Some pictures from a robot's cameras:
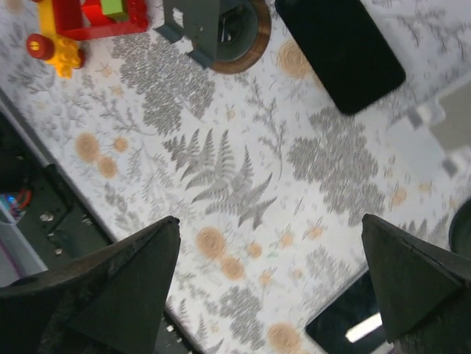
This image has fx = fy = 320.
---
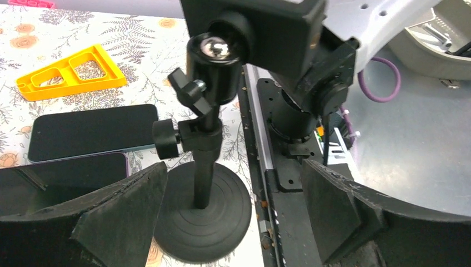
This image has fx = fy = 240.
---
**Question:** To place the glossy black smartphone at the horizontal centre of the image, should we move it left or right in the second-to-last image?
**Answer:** left

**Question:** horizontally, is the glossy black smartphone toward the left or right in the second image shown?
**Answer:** left

